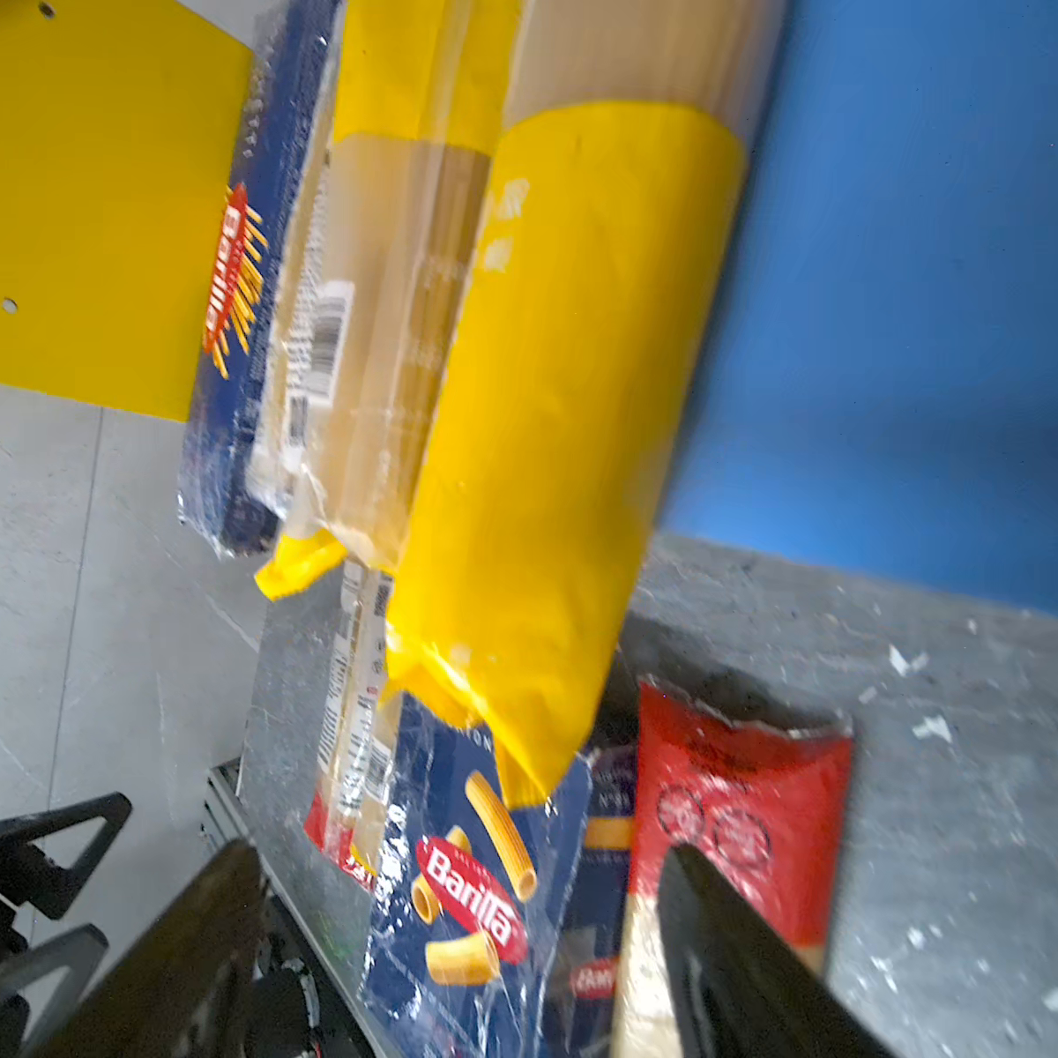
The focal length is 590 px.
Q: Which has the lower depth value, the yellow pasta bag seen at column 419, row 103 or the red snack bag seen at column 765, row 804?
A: The yellow pasta bag
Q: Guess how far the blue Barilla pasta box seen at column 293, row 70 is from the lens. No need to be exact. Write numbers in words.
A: Twenty-nine centimetres
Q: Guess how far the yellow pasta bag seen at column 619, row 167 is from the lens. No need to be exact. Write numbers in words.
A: Thirteen centimetres
